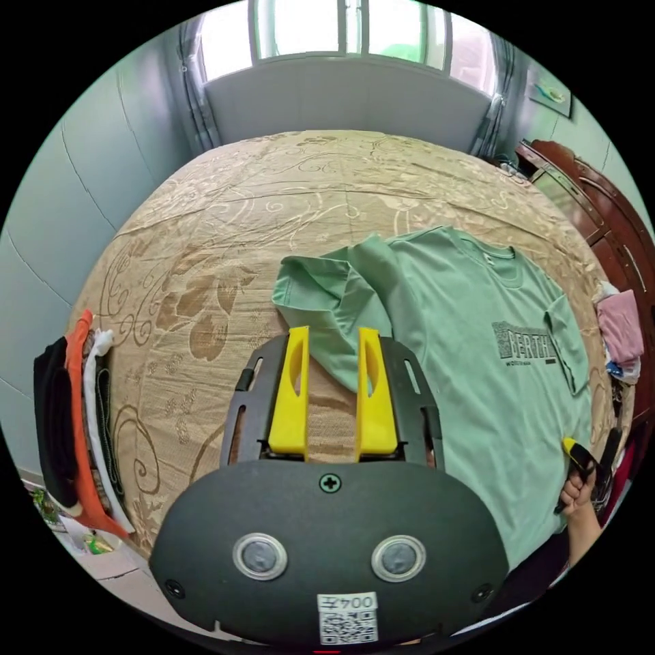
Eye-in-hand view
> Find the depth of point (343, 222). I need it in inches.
About 13.2 inches
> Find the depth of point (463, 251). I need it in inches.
About 12.0 inches
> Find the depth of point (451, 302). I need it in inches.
About 10.3 inches
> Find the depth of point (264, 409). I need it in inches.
About 2.8 inches
